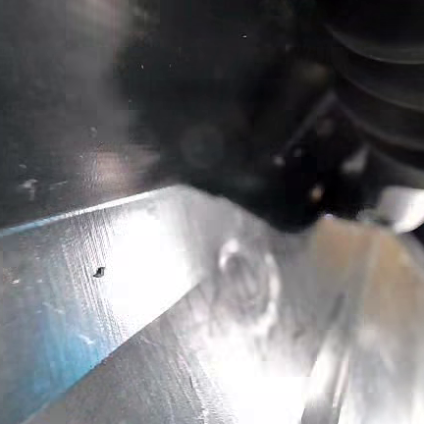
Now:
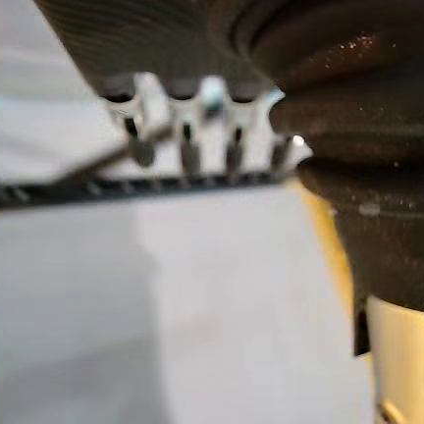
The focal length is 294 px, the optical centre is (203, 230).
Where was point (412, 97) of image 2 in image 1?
on the gripper
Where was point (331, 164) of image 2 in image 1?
on the gripper
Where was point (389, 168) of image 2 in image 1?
on the gripper
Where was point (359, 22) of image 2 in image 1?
on the gripper
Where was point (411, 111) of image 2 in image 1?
on the gripper
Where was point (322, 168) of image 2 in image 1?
on the gripper
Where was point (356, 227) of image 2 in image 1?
on the gripper
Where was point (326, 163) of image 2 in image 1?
on the gripper
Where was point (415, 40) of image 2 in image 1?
on the gripper
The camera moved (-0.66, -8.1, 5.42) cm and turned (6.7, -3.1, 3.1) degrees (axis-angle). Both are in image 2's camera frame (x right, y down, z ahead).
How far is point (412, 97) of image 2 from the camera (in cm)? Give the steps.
In image 1: it moves with the camera, so can't triangulate
Depth by eye ≈ 4.2 cm
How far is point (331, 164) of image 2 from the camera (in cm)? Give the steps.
In image 1: it moves with the camera, so can't triangulate
Depth by eye ≈ 6.2 cm
